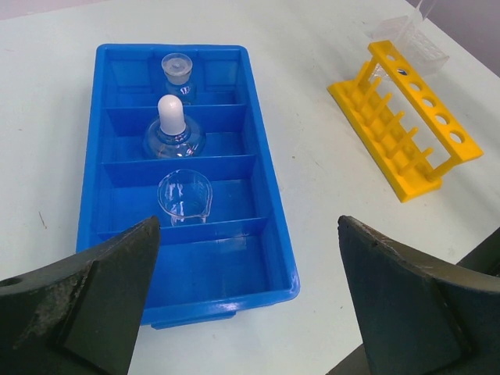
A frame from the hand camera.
Q1. To be placed on the yellow rack at column 405, row 166, does the blue tray at column 224, row 266 have to go down or up in the frame?
a. up
b. down
A1. a

Q2. Would the gripper need to travel left to come in line with the blue tray at column 224, row 266, which stays still?
a. No
b. Yes
A2. b

Q3. To narrow the gripper's gap from the yellow rack at column 405, row 166, is a move to the left or to the right needed?
a. left
b. right
A3. b

